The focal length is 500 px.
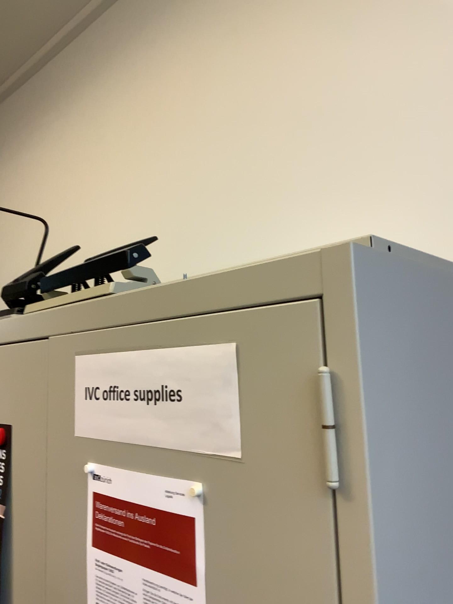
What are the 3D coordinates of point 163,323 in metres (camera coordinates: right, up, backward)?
(-0.07, -0.03, -0.55)

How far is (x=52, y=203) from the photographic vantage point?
1927 mm

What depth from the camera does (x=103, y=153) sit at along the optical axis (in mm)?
1688

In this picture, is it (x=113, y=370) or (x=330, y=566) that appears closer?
(x=330, y=566)

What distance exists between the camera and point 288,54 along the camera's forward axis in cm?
115

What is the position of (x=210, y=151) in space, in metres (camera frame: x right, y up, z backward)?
(-0.04, 0.38, -1.32)

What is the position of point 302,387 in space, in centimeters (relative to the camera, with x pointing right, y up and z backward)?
(6, -8, -42)

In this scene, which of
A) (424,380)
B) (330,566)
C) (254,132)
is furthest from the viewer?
(254,132)

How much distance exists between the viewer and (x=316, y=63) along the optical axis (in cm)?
110

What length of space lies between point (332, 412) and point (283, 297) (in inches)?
4.2

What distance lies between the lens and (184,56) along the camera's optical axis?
1.43 metres

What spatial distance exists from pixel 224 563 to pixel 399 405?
22 centimetres

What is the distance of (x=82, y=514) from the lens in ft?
2.12

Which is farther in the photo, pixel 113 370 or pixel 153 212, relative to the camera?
pixel 153 212

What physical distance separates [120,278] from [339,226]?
1.51 ft

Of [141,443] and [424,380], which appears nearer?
[424,380]

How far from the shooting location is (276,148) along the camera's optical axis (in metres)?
1.15

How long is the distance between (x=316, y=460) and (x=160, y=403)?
0.66 ft

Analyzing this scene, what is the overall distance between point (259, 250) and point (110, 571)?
2.43 ft

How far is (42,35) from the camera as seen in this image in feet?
6.20

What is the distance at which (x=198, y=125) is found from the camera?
136 cm

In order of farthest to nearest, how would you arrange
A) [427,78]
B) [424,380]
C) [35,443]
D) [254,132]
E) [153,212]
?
[153,212] → [254,132] → [427,78] → [35,443] → [424,380]

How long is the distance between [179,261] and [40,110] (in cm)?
117
